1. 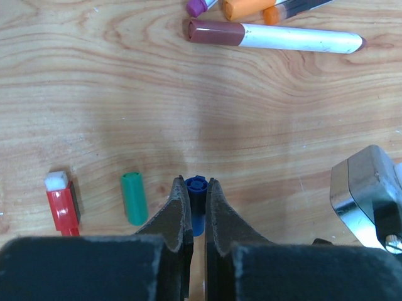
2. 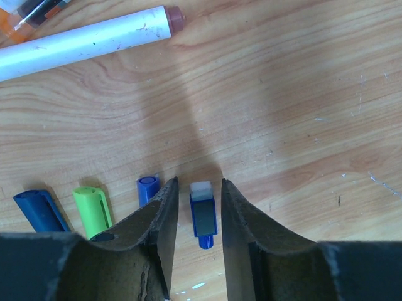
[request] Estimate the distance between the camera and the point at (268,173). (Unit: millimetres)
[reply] 156
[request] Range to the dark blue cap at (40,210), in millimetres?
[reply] 139
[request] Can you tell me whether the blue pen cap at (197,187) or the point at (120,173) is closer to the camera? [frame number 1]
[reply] blue pen cap at (197,187)
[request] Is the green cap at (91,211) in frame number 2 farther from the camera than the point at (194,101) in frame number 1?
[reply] no
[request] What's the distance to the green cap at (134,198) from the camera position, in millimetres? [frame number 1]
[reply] 158
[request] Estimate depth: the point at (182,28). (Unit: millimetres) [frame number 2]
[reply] 125
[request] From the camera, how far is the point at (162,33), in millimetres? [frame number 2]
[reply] 119
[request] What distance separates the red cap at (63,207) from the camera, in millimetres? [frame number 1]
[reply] 143
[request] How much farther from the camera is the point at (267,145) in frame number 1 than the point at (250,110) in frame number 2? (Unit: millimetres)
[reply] 46
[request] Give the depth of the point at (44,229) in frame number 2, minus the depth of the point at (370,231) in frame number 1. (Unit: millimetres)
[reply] 39
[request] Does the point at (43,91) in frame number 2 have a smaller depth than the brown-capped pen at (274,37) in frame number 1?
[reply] yes
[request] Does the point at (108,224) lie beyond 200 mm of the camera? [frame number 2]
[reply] no
